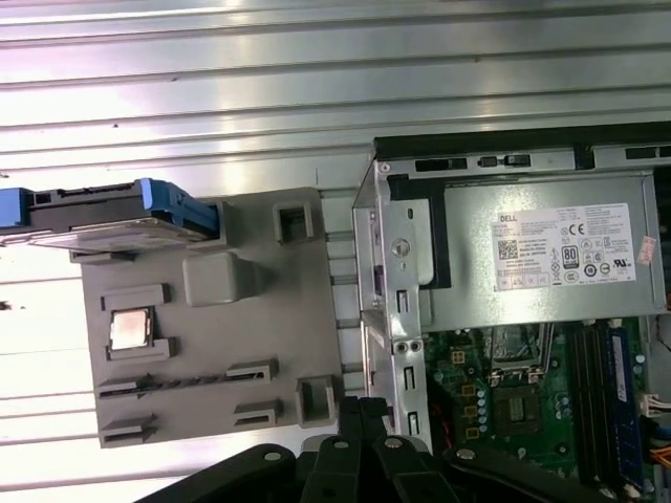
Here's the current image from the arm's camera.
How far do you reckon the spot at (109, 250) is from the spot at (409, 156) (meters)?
0.25 meters.

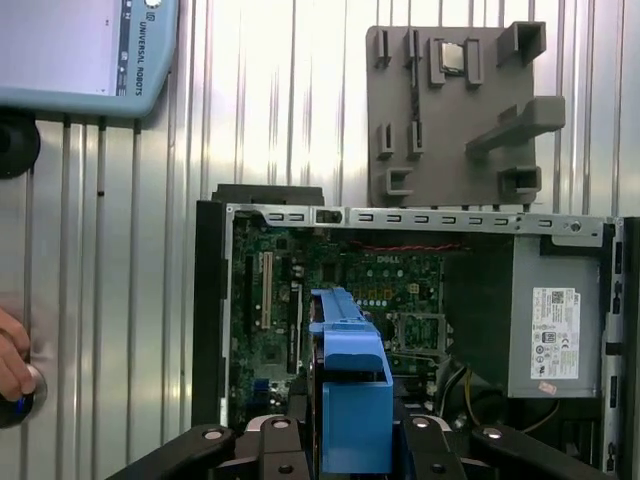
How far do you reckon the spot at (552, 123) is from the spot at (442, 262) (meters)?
0.19 meters.

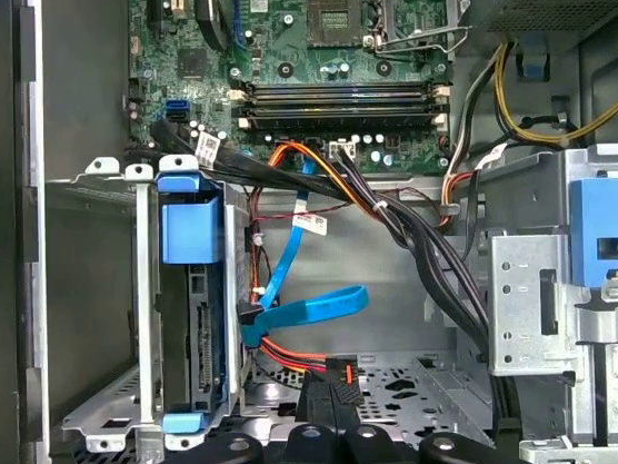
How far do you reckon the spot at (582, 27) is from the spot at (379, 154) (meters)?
0.16 meters.

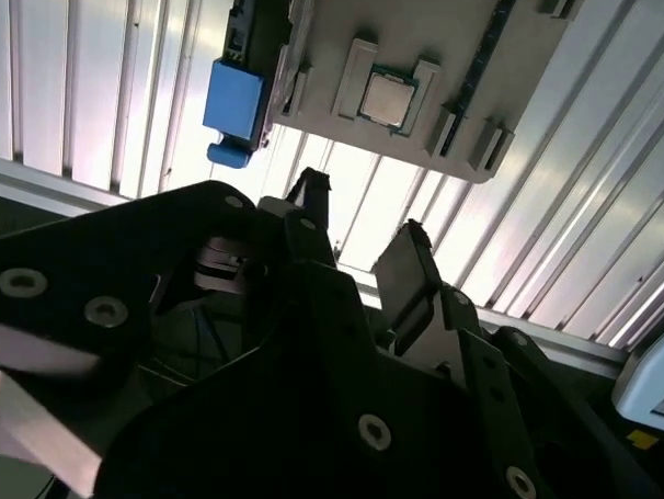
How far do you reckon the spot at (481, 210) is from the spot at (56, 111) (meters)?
0.35 meters.

